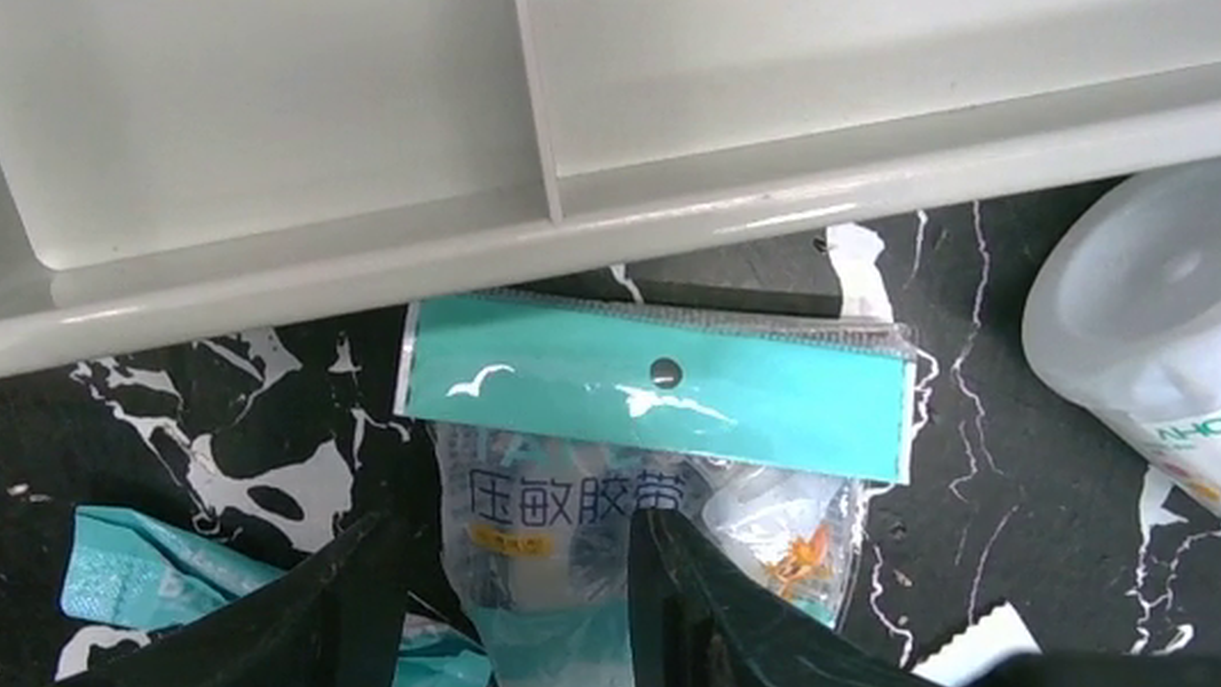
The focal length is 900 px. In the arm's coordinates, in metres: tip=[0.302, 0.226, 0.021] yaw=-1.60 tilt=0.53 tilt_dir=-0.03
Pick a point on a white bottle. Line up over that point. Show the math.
White bottle: pixel (1162, 310)
Spot straight below the gripper: (516, 524)
Gap right in the picture ≈ 0.087 m
Gap up in the picture ≈ 0.042 m
Picture right, in the arm's axes = (cos(yaw), sin(yaw)) = (cos(-1.60), sin(-1.60)) = (-0.029, -1.000)
Picture up, in the arm's axes = (-sin(yaw), cos(yaw)) = (1.000, -0.029)
Move = gap right × picture right + gap up × picture up = 0.087 × (-0.029, -1.000) + 0.042 × (1.000, -0.029) = (0.039, -0.088) m
Target = tip + move = (0.302, 0.226) + (0.039, -0.088) = (0.341, 0.138) m
Distance to move = √(0.039² + (-0.088)²) = 0.096 m
Lined up before moving (within 0.02 m)? 0.096 ≥ 0.02, so no
